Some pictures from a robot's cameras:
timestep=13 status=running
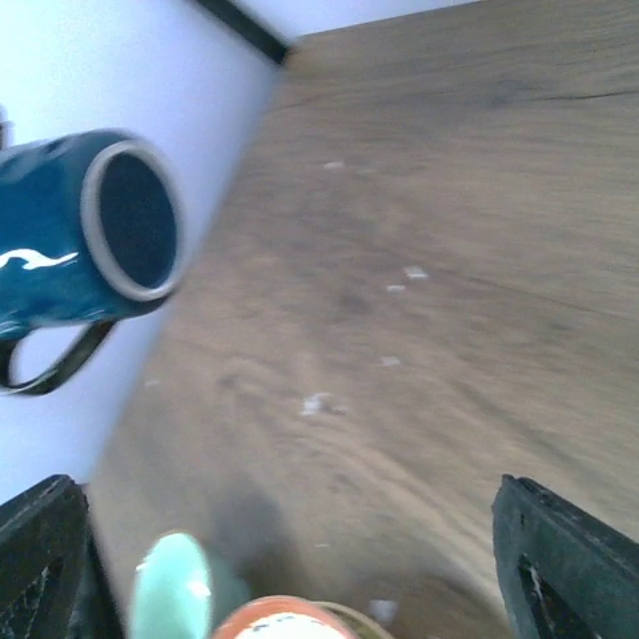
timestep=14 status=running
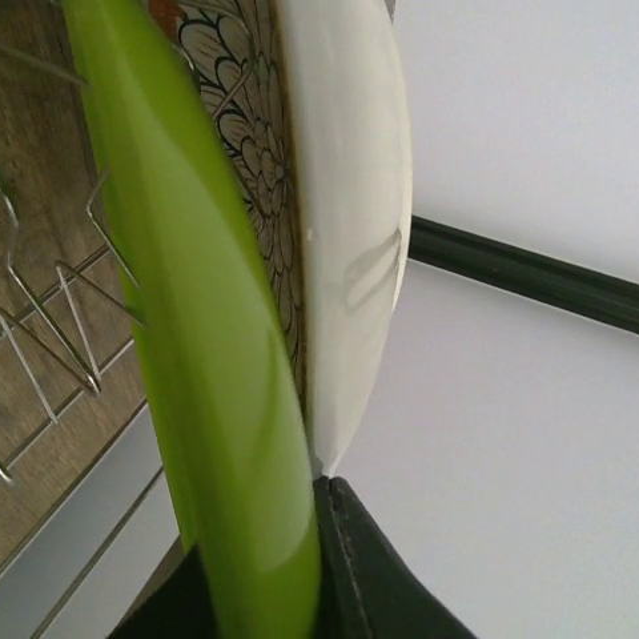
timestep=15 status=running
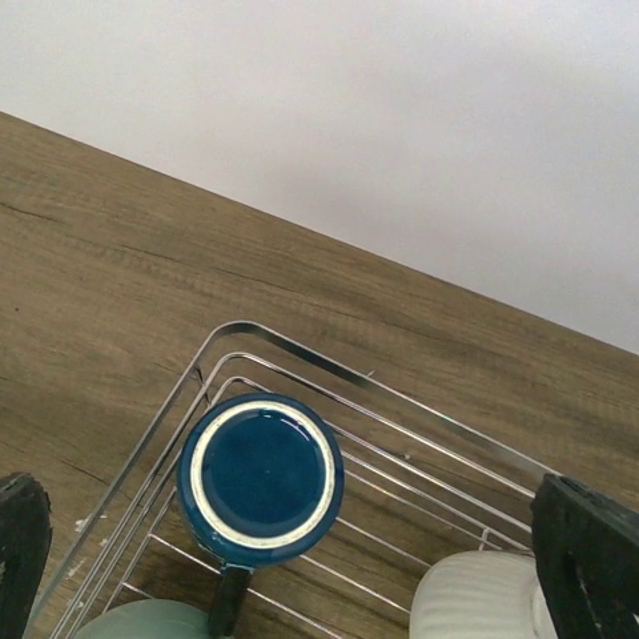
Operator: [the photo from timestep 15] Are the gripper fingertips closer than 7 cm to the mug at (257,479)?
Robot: Nope
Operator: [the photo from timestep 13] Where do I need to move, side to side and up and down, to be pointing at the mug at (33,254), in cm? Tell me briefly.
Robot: 10.2 cm left and 0.8 cm up should do it.
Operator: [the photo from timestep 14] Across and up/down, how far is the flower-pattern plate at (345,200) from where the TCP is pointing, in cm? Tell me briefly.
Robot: It needs 0.8 cm right and 5.4 cm up.
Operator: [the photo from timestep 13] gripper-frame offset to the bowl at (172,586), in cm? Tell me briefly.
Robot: Should be 9.9 cm left, 32.5 cm down and 23.2 cm forward.
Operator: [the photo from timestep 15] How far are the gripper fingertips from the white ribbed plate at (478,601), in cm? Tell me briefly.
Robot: I estimate 22.1 cm.
